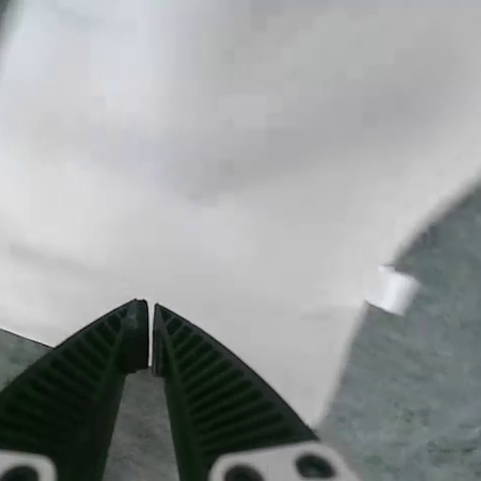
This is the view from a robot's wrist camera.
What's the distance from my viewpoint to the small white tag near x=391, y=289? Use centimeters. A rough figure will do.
roughly 18 cm

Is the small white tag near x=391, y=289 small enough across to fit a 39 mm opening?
yes

